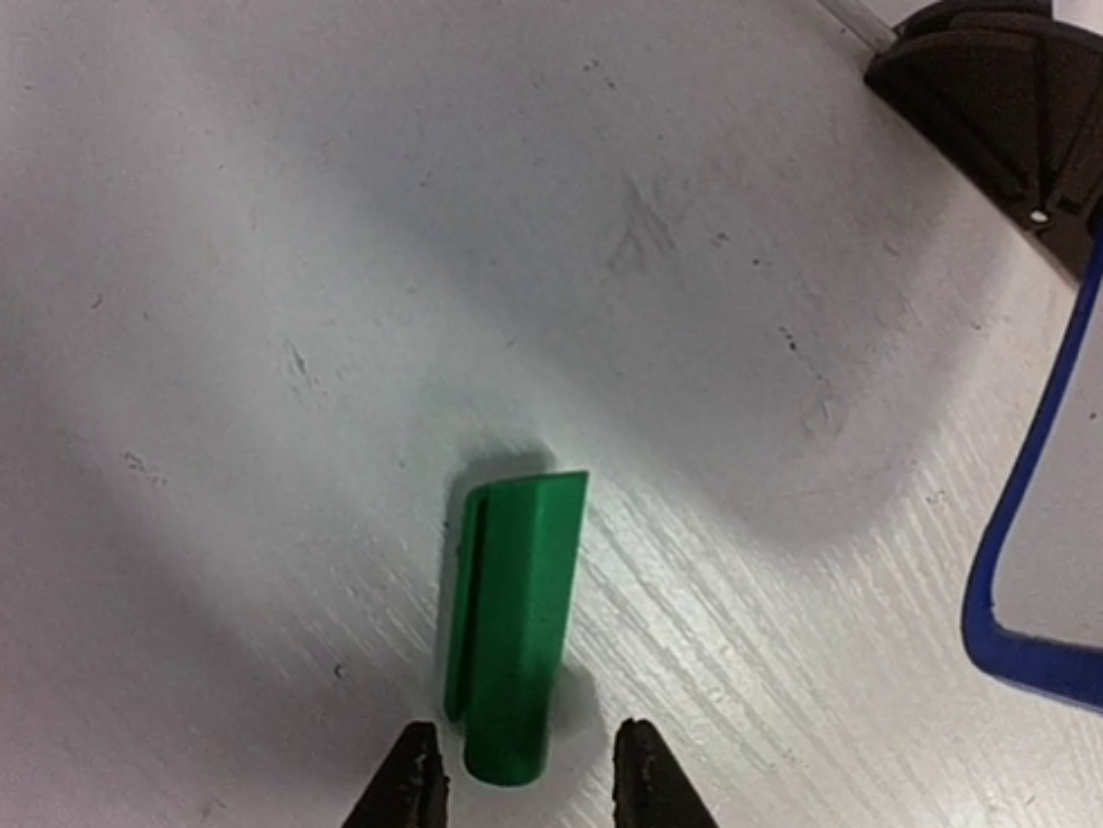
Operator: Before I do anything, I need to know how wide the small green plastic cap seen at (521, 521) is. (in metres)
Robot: Approximately 0.015 metres.
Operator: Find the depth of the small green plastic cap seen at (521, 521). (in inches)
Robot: Approximately 3.8 inches.
